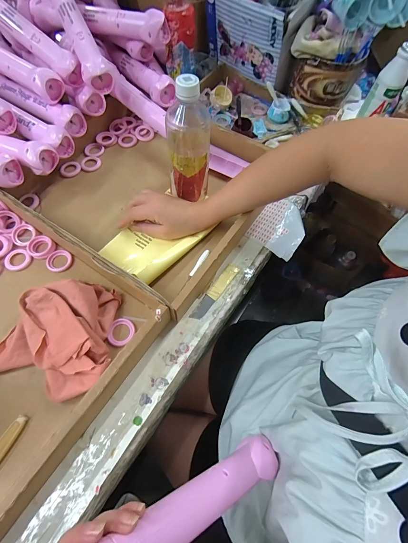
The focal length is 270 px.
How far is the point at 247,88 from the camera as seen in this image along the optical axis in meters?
0.622

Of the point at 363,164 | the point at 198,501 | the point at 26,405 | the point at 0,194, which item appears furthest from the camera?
the point at 0,194

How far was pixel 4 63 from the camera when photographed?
0.450 m

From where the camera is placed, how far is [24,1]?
495 mm

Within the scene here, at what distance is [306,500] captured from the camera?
0.732 feet

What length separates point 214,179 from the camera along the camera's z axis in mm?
517

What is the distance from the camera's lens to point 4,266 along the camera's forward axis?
0.417 m

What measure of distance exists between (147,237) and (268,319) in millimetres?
843

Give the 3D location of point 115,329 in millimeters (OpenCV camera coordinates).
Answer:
(-123, 80, 382)

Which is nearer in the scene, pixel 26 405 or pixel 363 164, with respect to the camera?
pixel 363 164

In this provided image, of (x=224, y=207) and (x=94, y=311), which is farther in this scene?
(x=224, y=207)

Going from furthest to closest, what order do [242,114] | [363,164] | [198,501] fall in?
1. [242,114]
2. [363,164]
3. [198,501]

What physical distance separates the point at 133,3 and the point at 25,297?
2.253ft

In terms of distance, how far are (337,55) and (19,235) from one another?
0.636 metres

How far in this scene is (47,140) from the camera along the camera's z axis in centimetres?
43.7

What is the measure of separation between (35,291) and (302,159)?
380 millimetres

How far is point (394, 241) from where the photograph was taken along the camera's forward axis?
22.2 centimetres

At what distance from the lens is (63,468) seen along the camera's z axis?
0.311 metres

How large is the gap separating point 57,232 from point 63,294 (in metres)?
0.098

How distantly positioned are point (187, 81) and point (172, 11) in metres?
0.256

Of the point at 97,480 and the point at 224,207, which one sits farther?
the point at 224,207

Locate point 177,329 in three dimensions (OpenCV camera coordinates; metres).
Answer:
(-0.038, 0.082, 0.390)

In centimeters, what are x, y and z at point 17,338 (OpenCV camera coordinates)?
(-24.2, 8.8, 35.8)
